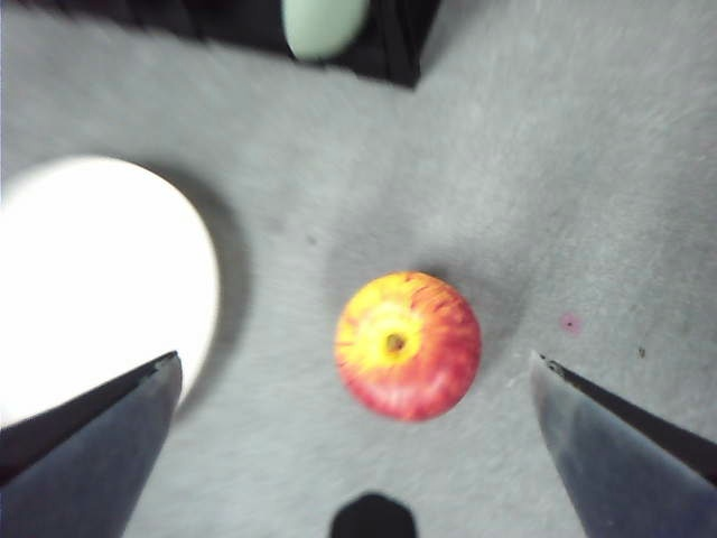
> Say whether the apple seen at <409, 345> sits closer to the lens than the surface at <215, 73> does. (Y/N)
Y
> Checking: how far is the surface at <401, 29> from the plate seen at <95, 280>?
~9.9 inches
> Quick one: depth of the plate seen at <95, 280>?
~13.3 inches
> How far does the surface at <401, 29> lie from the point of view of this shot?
~10.8 inches
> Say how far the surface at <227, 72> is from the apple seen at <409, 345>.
~9.8 inches
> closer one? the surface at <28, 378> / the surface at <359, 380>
the surface at <359, 380>
